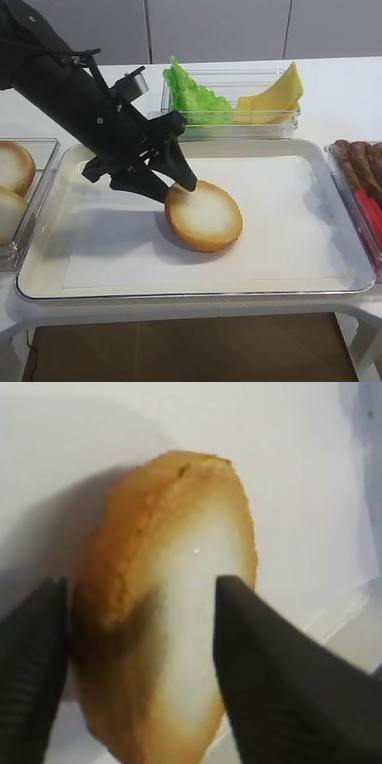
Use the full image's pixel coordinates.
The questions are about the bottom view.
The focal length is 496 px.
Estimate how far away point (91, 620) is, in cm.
11.8
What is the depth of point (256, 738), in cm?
8.9
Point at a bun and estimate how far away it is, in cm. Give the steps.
Location: (172, 632)
Edges: (122, 763), (196, 452)
Apparent size = sqrt((196 - 122)^2 + (763 - 452)^2) = 320 px
Actual size ≈ 8.3 cm
Depth = focal length * actual size / apparent size = 496 * 8.3 / 320 = 12.9 cm
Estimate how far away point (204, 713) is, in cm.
13.9
